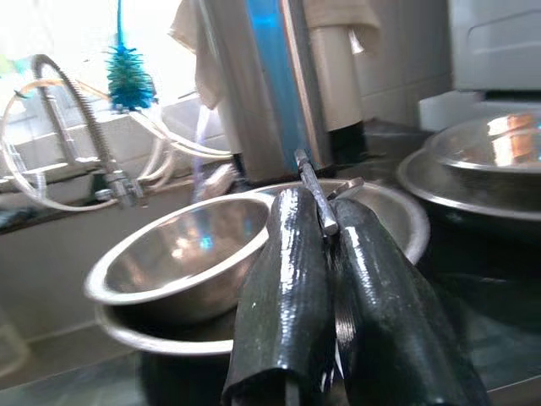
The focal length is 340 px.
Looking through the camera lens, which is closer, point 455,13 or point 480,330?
point 480,330

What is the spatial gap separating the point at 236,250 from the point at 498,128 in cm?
21.3

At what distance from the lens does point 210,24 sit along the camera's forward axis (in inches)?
14.48

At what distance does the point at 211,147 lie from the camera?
580mm

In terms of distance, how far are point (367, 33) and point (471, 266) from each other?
38.4 cm

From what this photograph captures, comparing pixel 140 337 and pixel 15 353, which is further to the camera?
pixel 15 353

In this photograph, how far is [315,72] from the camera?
0.374m

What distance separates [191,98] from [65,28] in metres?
0.250

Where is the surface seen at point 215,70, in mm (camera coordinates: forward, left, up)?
(451, 73, 166)

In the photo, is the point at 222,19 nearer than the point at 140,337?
No

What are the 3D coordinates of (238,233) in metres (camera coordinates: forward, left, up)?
(0.234, 0.022, -0.026)

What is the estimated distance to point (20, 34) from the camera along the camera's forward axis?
582mm

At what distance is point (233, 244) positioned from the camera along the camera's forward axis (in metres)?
0.234

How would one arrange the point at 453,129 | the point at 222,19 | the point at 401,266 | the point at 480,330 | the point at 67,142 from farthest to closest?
the point at 67,142 > the point at 222,19 > the point at 453,129 > the point at 480,330 > the point at 401,266

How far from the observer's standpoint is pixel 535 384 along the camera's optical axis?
12.2 centimetres

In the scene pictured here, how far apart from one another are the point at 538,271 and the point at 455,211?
4.8 cm

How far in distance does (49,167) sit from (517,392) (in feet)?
2.118

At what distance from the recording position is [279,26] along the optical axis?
350mm

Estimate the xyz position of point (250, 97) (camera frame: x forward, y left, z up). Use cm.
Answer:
(37.9, 2.2, 10.9)

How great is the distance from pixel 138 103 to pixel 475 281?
0.430 metres

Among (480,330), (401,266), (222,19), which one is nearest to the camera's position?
(401,266)

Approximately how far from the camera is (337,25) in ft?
1.499

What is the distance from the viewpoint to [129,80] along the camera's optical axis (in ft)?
1.444
